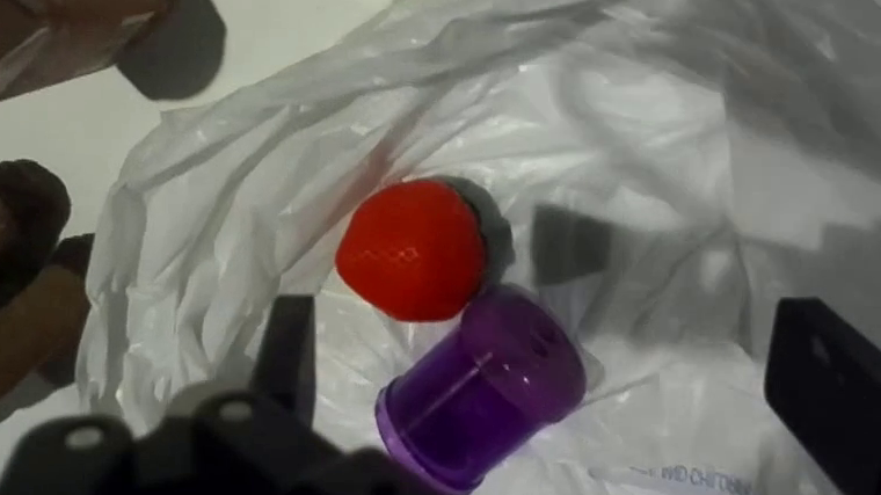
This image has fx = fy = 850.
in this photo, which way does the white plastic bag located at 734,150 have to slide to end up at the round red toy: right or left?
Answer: Left.
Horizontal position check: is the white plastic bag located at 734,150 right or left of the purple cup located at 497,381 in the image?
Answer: Right.
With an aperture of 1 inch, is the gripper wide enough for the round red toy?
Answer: No.
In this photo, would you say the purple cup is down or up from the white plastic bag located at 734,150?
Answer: Down.
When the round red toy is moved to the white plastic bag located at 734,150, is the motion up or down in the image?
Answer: Up.
